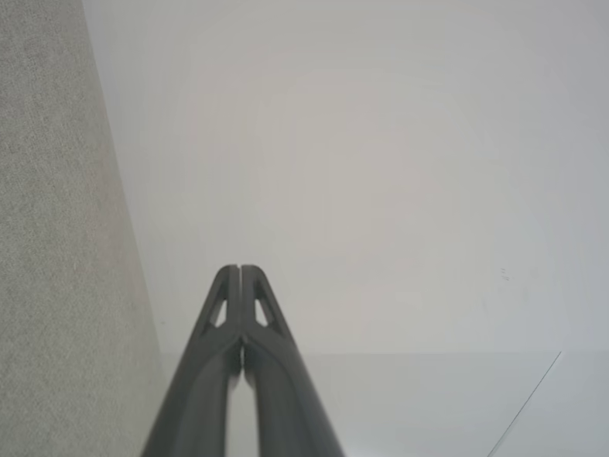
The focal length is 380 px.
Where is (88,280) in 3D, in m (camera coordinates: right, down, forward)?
(-0.169, 0.041, 0.281)

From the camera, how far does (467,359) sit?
79.9 cm

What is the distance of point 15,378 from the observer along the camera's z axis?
0.630 ft

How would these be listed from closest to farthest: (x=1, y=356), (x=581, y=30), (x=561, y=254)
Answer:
(x=1, y=356)
(x=581, y=30)
(x=561, y=254)

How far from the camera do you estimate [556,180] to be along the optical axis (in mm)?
575

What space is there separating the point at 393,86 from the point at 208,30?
9.64 inches

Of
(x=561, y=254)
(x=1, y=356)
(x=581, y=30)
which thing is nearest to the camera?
(x=1, y=356)

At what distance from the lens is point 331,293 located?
707 millimetres

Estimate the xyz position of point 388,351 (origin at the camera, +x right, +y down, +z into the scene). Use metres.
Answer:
(0.161, 0.238, 0.785)

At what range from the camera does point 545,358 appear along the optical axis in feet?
2.63

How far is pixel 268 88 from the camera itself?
0.50m

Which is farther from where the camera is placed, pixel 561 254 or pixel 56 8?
pixel 561 254

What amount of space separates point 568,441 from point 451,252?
2.224 ft

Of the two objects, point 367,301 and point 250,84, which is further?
point 367,301

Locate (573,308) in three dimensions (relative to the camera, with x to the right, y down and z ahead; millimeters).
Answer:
(457, 137, 723)

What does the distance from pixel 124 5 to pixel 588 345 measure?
953mm

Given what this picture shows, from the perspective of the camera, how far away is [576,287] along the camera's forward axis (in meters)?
0.69

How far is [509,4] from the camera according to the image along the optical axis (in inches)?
17.42

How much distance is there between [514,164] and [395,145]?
0.16 meters

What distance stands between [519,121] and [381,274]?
0.30 m

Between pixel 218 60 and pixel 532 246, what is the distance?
547 mm

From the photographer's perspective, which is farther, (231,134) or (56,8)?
(231,134)

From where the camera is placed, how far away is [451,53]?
47.6cm
